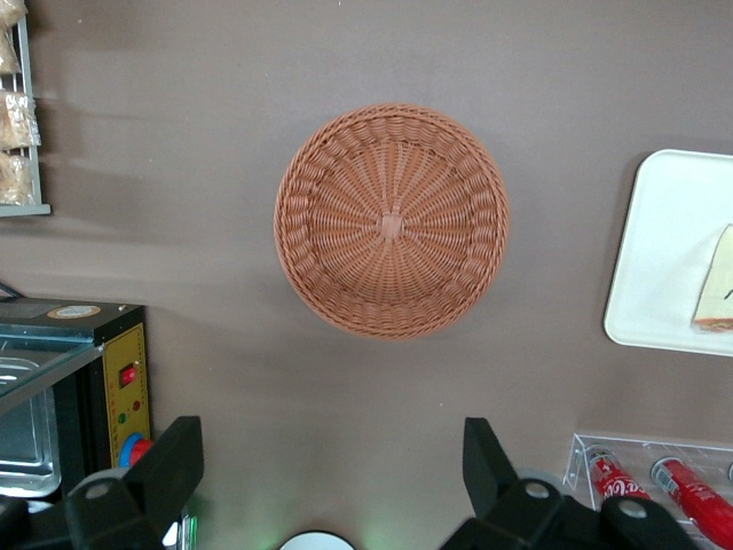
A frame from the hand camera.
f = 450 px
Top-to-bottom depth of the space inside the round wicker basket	4.4 cm
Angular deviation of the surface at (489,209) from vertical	35 degrees
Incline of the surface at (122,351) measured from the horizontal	90 degrees
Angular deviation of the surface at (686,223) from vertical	90 degrees
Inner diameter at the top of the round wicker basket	27.5 cm
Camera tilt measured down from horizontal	78 degrees
